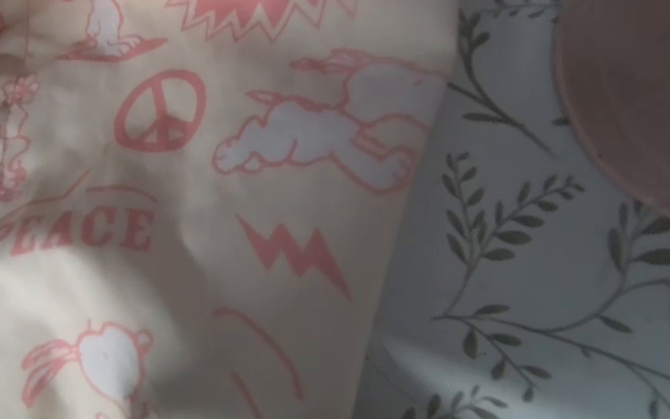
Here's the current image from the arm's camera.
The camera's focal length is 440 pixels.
Where along the depth axis is the spot at [516, 158], counting from the camera?
=> 6 in.
What's the distance to the spot at [3, 281] from the camera position?
=> 4 in.
Say whether the spot at [37, 288] is located less than 1 in from the camera that shot this. Write 1 for yes and 0 for no.
=> 0
Please estimate how far the spot at [3, 281] lies from the spot at [316, 96].
=> 3 in.
Measure the spot at [135, 128] to the spot at [516, 158], straight line.
=> 4 in.
what is distance between the spot at [56, 363] and the spot at [124, 78]
=> 3 in.
So how far away from us is the spot at [56, 363] in this picture?
=> 4 in.
